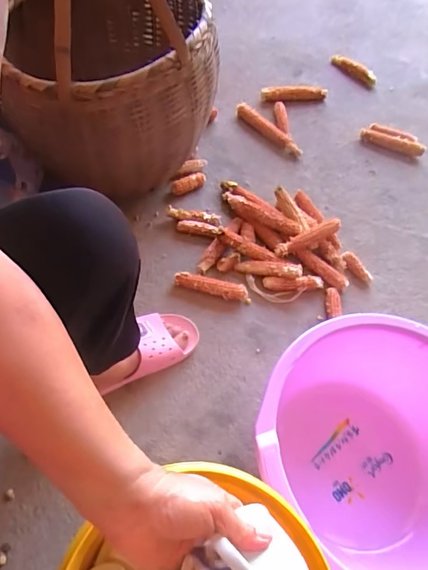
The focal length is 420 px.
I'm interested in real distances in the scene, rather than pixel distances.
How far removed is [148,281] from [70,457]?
547 millimetres

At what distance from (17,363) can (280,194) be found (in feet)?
2.421

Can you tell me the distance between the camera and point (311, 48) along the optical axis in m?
1.303

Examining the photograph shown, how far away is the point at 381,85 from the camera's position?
1.233 m

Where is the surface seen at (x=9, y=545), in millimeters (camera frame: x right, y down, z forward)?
(-293, 370, 583)

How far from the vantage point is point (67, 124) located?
0.644 m

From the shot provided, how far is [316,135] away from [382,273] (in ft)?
1.378

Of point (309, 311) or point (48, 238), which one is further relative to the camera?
point (309, 311)

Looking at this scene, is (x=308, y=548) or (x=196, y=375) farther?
(x=196, y=375)

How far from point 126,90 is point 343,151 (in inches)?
25.84

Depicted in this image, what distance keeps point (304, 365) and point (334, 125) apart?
694 mm

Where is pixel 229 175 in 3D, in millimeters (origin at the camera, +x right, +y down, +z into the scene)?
(34, -262, 1014)

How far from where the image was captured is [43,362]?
0.911ft

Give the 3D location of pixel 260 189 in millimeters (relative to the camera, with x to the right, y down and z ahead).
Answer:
(103, -216, 968)

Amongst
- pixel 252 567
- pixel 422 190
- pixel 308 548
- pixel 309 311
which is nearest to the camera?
pixel 252 567

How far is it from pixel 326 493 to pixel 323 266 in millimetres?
418

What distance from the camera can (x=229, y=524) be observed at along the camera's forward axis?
315mm

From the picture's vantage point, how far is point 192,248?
872mm

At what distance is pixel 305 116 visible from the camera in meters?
1.145

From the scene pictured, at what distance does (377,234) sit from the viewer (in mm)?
979

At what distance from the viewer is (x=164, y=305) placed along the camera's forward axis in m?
0.803

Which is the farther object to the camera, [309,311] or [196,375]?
[309,311]

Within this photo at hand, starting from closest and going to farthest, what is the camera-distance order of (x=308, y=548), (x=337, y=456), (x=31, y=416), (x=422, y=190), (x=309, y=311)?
1. (x=31, y=416)
2. (x=308, y=548)
3. (x=337, y=456)
4. (x=309, y=311)
5. (x=422, y=190)
